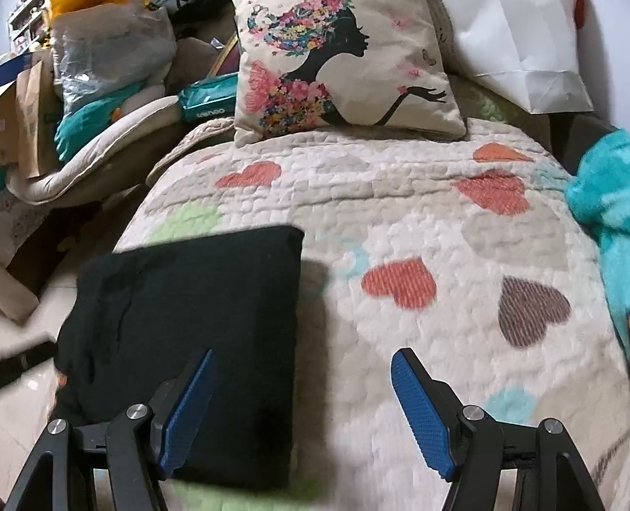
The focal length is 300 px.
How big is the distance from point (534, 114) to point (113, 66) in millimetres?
942

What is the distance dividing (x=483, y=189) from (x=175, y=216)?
0.39 m

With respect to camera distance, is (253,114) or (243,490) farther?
(253,114)

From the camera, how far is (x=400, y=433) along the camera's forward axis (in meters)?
0.16

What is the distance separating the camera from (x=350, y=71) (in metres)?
0.38

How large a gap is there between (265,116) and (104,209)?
120.2cm

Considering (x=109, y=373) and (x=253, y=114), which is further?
(x=253, y=114)

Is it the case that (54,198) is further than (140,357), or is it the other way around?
(54,198)

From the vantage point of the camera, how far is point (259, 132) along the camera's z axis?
1.549 ft

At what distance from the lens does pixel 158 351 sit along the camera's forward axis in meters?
0.16

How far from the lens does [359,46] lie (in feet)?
1.21

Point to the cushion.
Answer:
(342, 57)

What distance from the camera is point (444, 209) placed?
30.3 centimetres

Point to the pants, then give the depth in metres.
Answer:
[191, 321], 0.172 metres

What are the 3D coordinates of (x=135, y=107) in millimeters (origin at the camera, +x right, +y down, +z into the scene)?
(-439, -377, 587)

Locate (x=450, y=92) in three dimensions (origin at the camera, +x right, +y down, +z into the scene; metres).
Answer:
(0.215, -0.261, 0.394)

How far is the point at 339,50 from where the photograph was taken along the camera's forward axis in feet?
1.23

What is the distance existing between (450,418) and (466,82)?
0.62 m

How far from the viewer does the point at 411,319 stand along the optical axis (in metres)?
0.22
